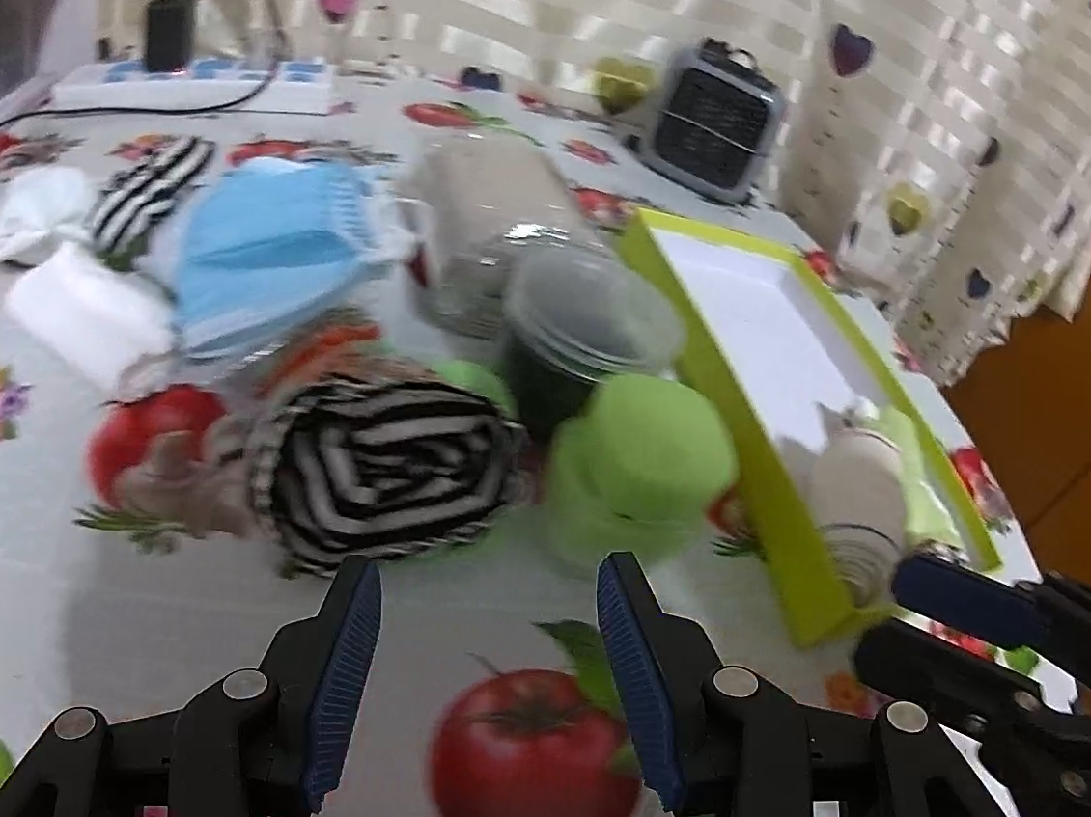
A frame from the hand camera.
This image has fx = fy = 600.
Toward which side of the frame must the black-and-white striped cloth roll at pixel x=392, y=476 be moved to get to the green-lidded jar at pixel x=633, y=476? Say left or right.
right
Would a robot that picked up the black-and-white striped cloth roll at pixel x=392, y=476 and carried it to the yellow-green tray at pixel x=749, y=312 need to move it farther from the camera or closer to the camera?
farther
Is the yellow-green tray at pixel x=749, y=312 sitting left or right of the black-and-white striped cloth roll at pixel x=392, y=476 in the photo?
right
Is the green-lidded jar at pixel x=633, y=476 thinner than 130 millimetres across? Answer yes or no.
yes
